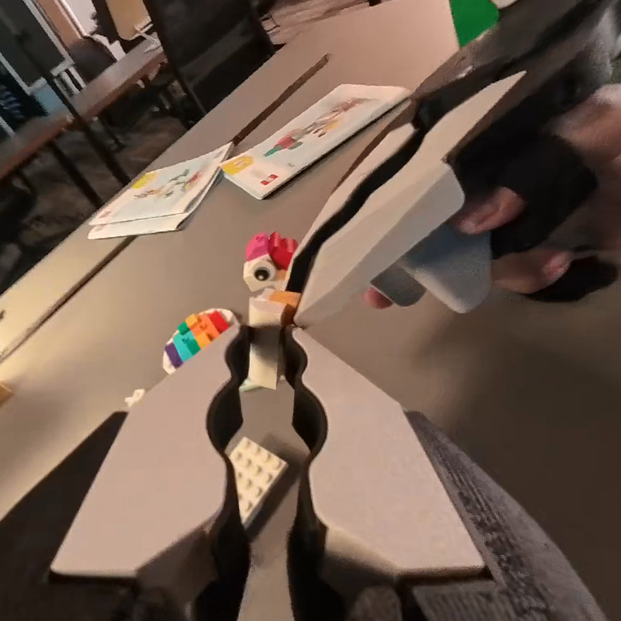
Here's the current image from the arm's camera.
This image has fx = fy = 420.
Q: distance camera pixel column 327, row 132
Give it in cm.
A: approximately 45.6 cm
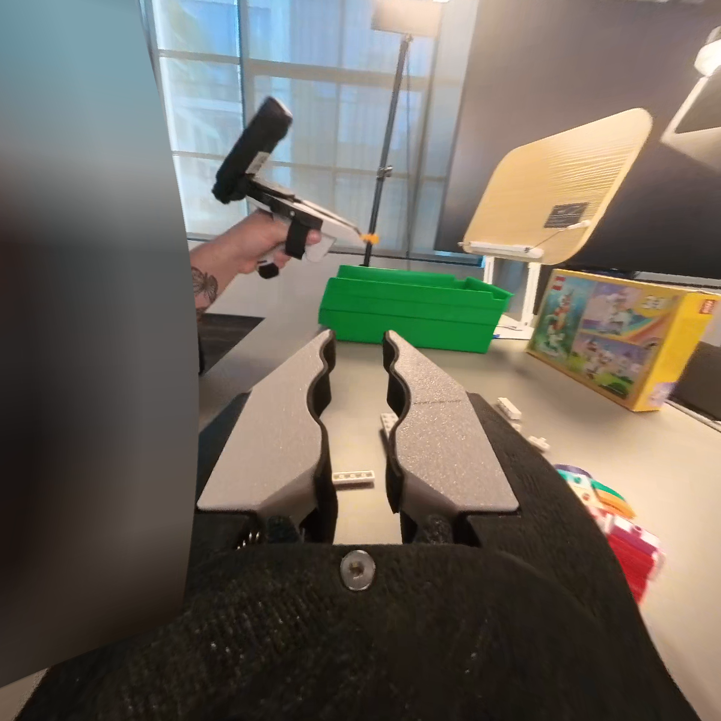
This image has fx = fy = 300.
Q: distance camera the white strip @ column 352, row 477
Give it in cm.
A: approximately 21.8 cm
